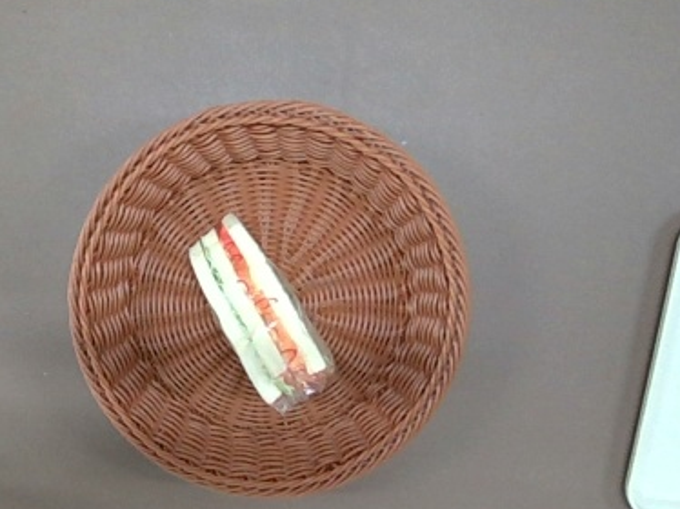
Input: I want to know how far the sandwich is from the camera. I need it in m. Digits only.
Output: 0.470
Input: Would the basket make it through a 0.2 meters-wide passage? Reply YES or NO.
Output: NO.
